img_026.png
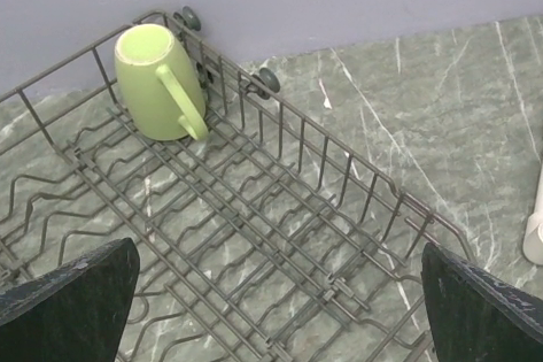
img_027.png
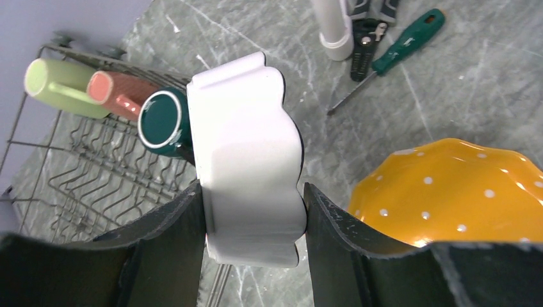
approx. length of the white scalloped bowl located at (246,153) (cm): 10.9
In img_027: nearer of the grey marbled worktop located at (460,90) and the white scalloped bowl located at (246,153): white scalloped bowl
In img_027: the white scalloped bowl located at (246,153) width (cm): 5.0
